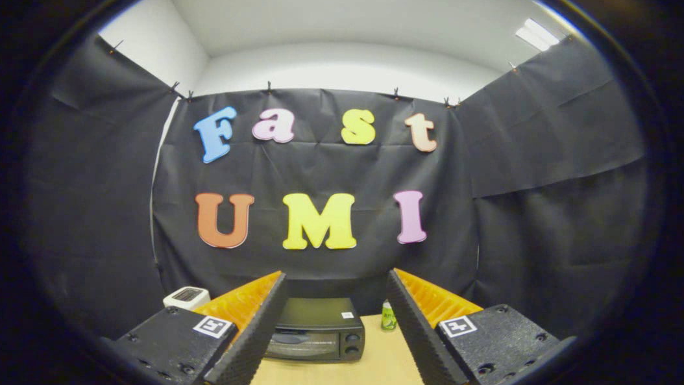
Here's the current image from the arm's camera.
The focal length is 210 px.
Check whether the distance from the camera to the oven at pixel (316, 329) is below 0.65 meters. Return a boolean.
true

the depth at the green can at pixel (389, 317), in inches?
Maybe 23.7 inches.

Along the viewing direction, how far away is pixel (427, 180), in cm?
Around 113.2 centimeters.

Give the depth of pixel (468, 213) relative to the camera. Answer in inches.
42.4 inches.

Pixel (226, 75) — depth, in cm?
It's roughly 183.9 centimeters from the lens.

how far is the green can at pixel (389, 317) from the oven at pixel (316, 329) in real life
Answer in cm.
Roughly 31.5 centimeters.

